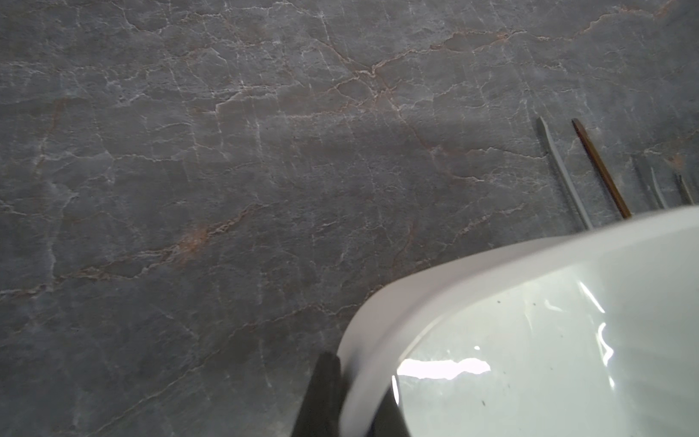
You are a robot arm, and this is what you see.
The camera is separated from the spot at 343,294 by 0.165 m.
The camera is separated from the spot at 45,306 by 0.129 m.
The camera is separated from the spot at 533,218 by 0.207 m.
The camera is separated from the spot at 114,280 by 0.138 m.
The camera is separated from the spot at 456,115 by 0.209 m.
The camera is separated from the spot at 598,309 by 0.176 m.
